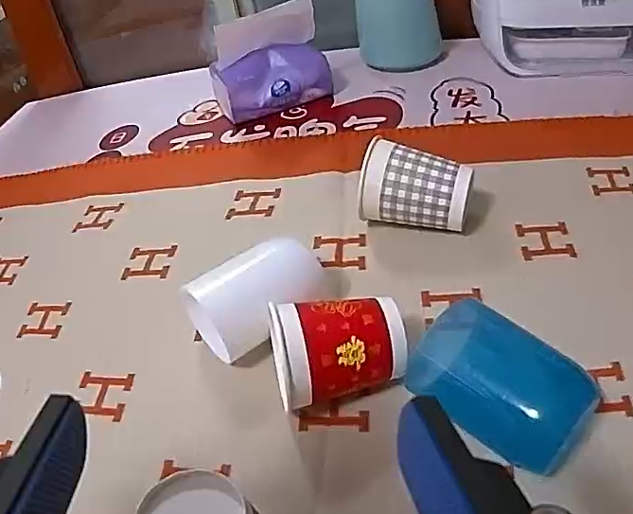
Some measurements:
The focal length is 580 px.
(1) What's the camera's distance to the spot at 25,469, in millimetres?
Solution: The spot at 25,469 sits about 86 mm away.
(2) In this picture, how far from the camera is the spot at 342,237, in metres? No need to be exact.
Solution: 0.49 m from the camera.
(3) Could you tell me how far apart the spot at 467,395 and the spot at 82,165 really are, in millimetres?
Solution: About 558 mm.
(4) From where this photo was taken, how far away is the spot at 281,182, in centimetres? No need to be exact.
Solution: Close to 57 cm.
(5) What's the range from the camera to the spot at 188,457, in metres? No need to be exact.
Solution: The depth is 0.35 m.
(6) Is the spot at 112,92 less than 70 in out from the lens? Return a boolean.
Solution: true
